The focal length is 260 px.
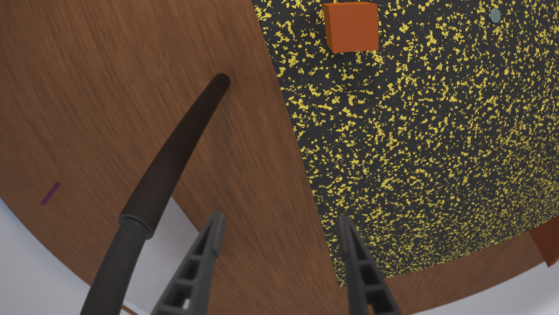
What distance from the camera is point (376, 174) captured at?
40.1cm

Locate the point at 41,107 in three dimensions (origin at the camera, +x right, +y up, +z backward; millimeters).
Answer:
(-1732, 366, -1289)

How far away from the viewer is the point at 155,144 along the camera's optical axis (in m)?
1.453

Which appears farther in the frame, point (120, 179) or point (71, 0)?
point (120, 179)

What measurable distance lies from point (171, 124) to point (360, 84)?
127.6 cm

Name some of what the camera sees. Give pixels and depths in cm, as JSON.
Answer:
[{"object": "coin", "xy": [495, 15], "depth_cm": 22.8}, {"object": "block", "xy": [351, 26], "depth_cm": 22.8}]

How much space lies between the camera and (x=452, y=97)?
311 mm

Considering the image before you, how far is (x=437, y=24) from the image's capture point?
0.255 metres

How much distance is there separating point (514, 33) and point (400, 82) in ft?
0.713

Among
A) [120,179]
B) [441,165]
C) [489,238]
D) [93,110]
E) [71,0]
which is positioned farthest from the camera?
[120,179]

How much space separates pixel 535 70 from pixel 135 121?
5.528 ft

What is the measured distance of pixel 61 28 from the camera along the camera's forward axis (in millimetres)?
986

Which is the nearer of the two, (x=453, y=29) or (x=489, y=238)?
(x=453, y=29)

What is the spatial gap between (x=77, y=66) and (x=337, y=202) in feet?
5.247

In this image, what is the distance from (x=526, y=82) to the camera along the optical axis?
0.277 metres

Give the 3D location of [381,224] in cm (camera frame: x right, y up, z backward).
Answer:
(20.3, -13.3, -47.6)

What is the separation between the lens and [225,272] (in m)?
2.325

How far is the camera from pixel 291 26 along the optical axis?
275 millimetres
